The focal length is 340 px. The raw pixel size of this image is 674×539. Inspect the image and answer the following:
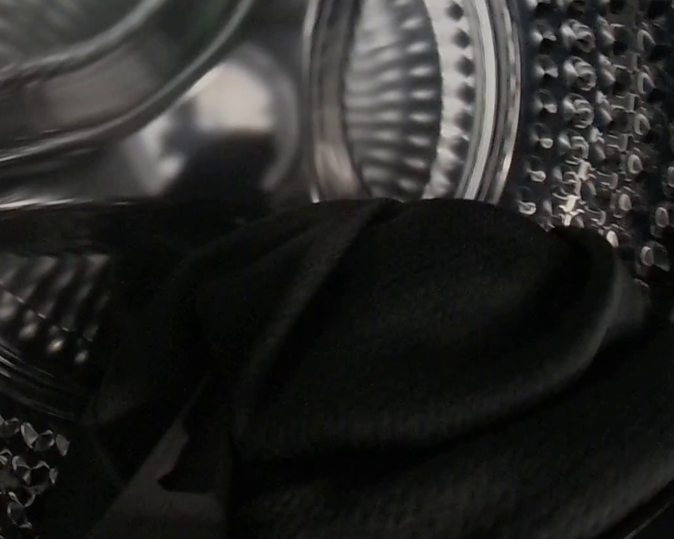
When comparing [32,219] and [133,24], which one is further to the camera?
[32,219]

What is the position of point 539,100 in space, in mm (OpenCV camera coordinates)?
(171, -124, 240)

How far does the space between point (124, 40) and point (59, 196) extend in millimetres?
89

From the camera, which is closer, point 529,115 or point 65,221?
point 65,221

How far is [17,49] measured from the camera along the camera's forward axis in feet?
0.295

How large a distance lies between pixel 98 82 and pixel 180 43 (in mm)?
44

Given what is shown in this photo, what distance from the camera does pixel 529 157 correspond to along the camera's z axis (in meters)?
0.265

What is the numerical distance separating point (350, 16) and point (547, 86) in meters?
0.178

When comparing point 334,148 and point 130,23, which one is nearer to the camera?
point 130,23

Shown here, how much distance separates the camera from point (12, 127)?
106 millimetres

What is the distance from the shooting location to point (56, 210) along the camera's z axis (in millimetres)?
137

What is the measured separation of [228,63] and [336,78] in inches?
2.45

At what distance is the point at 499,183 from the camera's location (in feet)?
0.943

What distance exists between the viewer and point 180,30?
4.56 inches

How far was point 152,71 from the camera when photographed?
0.119 metres

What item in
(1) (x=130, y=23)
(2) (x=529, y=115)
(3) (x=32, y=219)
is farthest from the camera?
(2) (x=529, y=115)

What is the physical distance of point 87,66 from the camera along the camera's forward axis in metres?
0.108

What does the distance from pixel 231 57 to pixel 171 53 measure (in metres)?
0.029

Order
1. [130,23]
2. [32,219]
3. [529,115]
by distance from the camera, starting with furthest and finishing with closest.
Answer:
[529,115] > [32,219] > [130,23]

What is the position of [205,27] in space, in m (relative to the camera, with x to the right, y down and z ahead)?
(-0.056, -0.109, 0.119)

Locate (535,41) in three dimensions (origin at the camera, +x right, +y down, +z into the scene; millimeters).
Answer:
(168, -164, 217)

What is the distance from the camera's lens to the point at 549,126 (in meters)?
0.243

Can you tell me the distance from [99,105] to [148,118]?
0.084 ft
